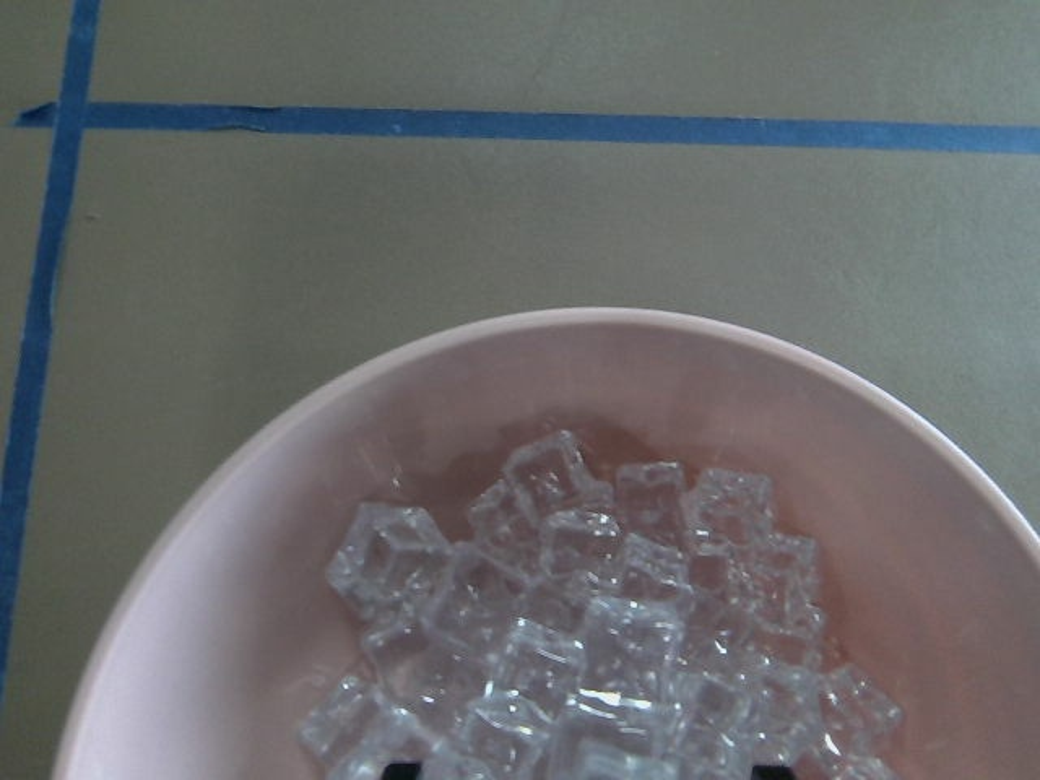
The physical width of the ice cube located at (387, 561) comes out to 26 millimeters.
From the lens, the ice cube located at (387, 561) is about 200 millimeters away.
